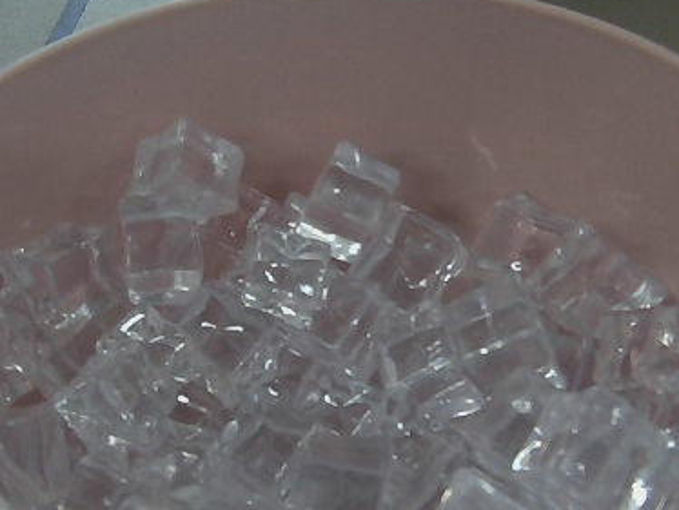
From where the camera sits, does the point at [202, 251] lie nearer than the point at [300, 421]? no
From where the camera sits, does the point at [149, 236] lie nearer than the point at [329, 469]? no
From where the camera sits, does the point at [287, 160] lie nearer than the point at [403, 458]? no
